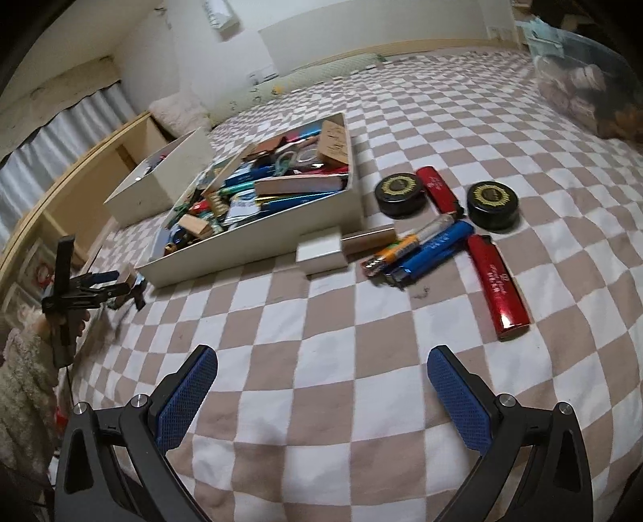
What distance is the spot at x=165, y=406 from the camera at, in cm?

6 cm

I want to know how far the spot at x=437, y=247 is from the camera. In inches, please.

6 in

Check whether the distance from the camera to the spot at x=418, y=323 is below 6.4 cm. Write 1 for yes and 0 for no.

0

